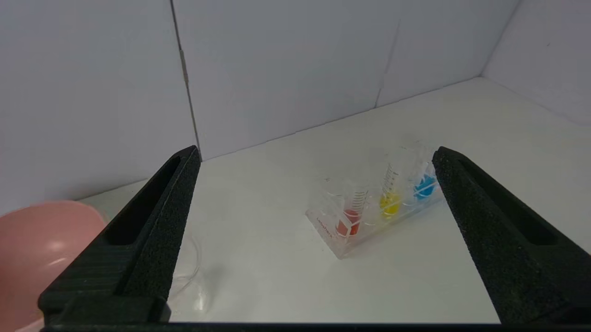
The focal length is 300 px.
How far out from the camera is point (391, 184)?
39.0cm

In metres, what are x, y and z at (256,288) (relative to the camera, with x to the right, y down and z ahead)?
(-0.046, 0.157, 0.372)

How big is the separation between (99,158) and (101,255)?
16.26 inches

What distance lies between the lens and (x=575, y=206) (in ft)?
1.629

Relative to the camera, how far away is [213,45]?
39.7cm

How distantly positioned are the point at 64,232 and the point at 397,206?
0.425 meters

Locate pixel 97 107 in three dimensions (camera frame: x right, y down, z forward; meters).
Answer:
(-0.244, -0.070, 0.369)

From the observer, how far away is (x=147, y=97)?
15.52 inches

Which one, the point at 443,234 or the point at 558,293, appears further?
the point at 443,234

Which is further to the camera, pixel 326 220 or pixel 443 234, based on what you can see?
pixel 443 234

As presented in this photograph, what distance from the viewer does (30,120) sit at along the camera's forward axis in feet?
1.112

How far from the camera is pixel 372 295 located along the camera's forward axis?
1.223 feet

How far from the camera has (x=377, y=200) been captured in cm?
40.9

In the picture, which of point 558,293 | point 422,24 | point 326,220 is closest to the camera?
point 558,293

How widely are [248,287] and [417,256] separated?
0.772ft

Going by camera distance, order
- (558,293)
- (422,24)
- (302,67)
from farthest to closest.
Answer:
(422,24) > (302,67) > (558,293)

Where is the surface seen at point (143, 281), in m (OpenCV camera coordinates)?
(-0.037, 0.029, 0.074)

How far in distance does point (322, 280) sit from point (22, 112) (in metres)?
0.403

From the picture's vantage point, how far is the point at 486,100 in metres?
0.731

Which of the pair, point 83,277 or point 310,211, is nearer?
point 83,277

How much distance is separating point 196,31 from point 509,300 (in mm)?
402

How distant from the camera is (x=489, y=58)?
806 mm

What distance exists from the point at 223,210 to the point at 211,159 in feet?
0.374
